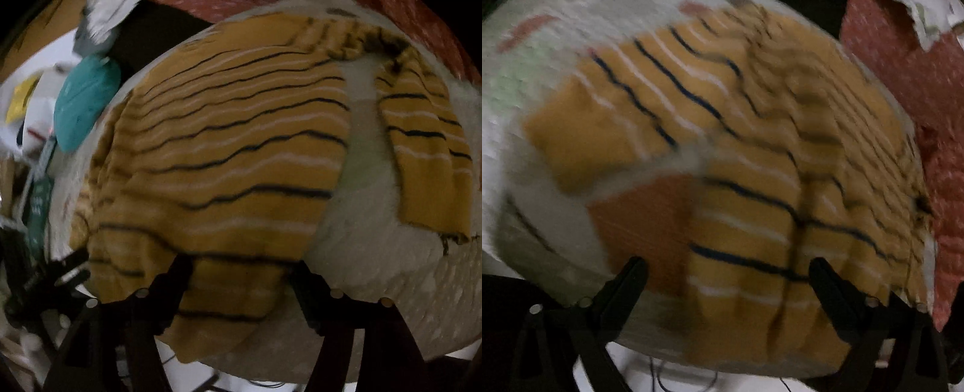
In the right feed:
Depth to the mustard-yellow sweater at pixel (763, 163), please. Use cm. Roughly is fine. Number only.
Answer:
13
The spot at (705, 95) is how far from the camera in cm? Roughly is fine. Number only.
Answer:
14
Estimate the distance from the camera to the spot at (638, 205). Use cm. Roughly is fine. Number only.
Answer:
12
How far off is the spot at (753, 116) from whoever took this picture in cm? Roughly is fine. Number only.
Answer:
15
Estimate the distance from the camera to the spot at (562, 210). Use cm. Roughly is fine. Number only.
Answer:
10
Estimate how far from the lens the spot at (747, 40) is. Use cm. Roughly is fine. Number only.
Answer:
16
